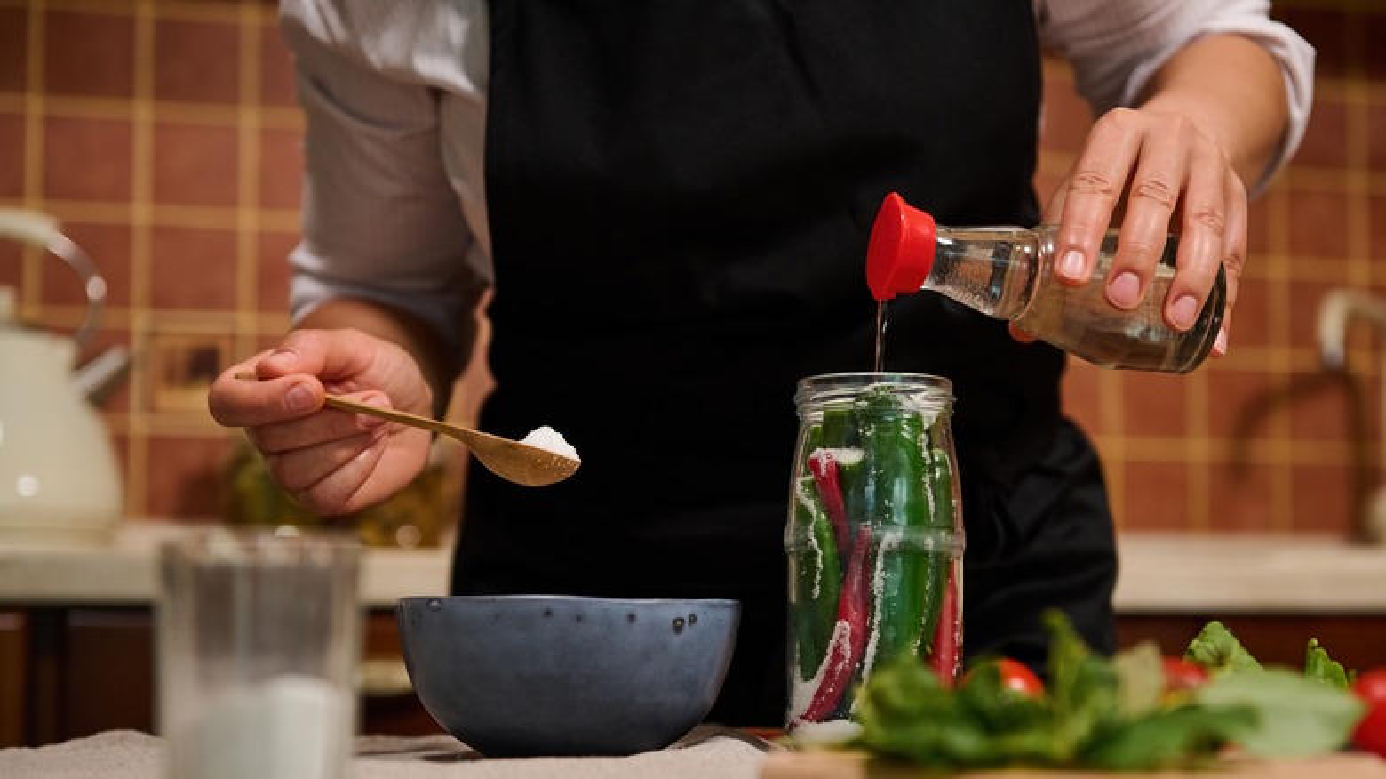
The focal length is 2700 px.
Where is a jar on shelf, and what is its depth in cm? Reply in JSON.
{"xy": [873, 538], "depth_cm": 106.6}
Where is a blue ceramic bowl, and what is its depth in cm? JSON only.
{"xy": [565, 671], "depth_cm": 103.1}
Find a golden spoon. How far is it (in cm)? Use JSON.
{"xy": [478, 441], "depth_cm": 119.4}
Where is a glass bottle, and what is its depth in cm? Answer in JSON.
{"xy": [1035, 289], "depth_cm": 116.3}
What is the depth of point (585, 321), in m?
1.398
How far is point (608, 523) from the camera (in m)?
1.417
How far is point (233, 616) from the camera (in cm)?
85.6
